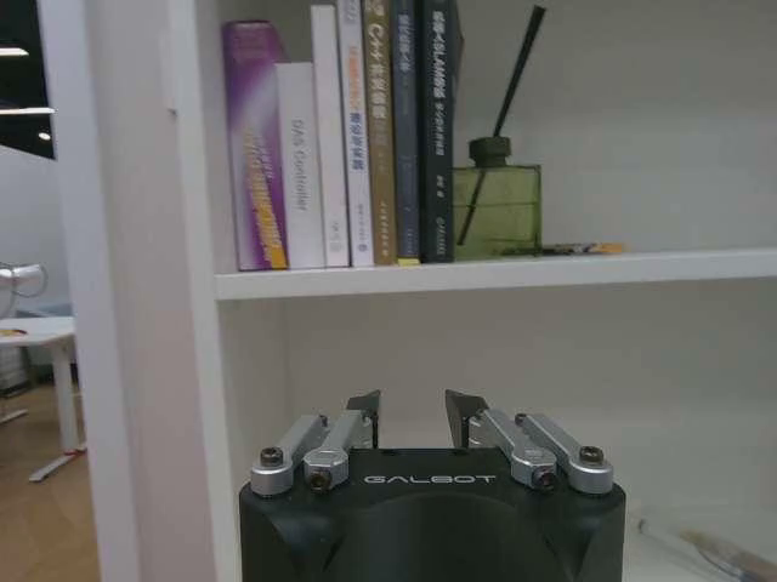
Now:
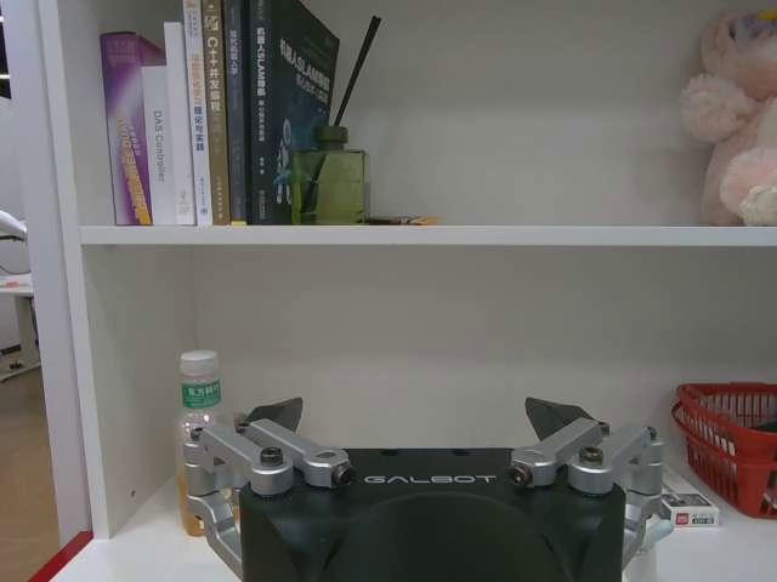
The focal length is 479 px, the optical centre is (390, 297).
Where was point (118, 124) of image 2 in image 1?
[245, 139]
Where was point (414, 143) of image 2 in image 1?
[549, 158]
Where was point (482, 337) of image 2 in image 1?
[631, 379]
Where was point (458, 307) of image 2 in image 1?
[603, 345]
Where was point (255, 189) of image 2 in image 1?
[431, 217]
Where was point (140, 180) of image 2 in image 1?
[272, 210]
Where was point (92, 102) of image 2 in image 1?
[218, 109]
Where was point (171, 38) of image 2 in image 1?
[321, 26]
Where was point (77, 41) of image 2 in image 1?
[206, 29]
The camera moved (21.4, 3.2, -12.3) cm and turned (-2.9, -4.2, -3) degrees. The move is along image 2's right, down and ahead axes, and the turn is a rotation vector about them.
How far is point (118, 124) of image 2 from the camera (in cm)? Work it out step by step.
Match in image 1: (245, 139)
Lens distortion: small
Without the rotation = (245, 139) rotated by (2.9, 4.2, 3) degrees = (289, 108)
Parallax in x = 289 - 118 = 171 px
Pixels from centre = 289 - 390 = -101 px
Depth = (focal length * move right - pixels from centre * move ahead) / parallax = (479 * 21.4 - (-101) * (-12.3)) / 171 = (10250.6 - 1242.3) / 171 = 9008.3 / 171 = 52.7 cm
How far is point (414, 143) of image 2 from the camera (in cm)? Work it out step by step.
Match in image 1: (549, 158)
Lens distortion: small
Without the rotation = (549, 158) rotated by (2.9, 4.2, 3) degrees = (600, 137)
Parallax in x = 600 - 414 = 186 px
Pixels from centre = 600 - 390 = 210 px
Depth = (focal length * move right - pixels from centre * move ahead) / parallax = (479 * 21.4 - 210 * (-12.3)) / 186 = (10250.6 - (-2583)) / 186 = 12833.6 / 186 = 69.0 cm
